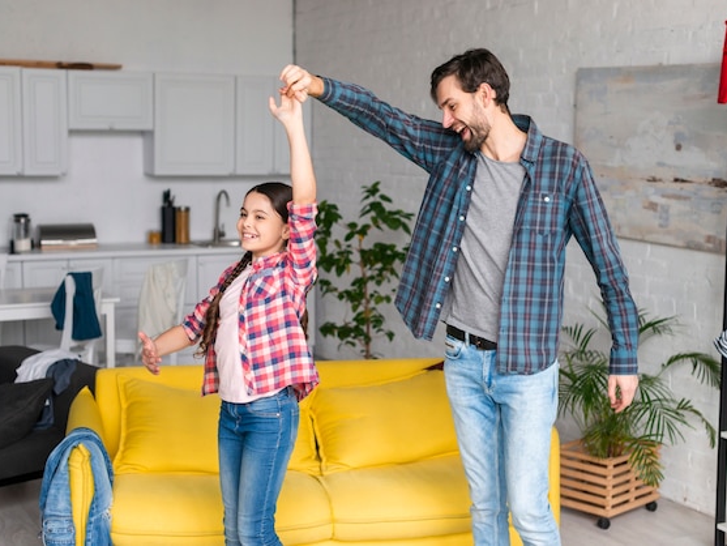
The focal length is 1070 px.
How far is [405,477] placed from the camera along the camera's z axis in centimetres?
369

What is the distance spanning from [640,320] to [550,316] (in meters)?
2.14

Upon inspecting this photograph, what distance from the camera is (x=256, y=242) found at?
2.83 metres

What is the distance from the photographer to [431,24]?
6688 mm

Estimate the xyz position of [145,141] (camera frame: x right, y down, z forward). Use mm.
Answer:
(-1607, -967, 7876)

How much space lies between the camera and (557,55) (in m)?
5.54

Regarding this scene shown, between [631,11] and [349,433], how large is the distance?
252 cm

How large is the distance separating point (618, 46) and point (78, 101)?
3.88 m

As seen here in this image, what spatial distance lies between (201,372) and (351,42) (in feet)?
13.2

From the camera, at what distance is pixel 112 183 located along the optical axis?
25.7 ft

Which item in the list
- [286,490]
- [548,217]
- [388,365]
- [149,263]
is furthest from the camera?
[149,263]

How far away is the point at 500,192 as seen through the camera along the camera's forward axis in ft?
9.32

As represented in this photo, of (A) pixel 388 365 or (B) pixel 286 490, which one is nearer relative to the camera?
(B) pixel 286 490

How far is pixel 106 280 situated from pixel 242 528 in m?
4.75

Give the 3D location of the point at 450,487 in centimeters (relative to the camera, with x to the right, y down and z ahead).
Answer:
(30, 73, 361)

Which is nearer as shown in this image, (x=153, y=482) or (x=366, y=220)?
(x=153, y=482)

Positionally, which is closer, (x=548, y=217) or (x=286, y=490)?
(x=548, y=217)

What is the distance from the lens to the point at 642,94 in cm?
495

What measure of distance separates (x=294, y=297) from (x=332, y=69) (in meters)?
5.20

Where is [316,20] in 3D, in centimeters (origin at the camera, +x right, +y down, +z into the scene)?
(-35, -190, 803)

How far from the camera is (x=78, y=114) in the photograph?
24.1ft

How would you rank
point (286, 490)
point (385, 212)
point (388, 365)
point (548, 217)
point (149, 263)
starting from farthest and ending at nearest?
point (149, 263), point (385, 212), point (388, 365), point (286, 490), point (548, 217)

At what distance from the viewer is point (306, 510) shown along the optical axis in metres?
3.44
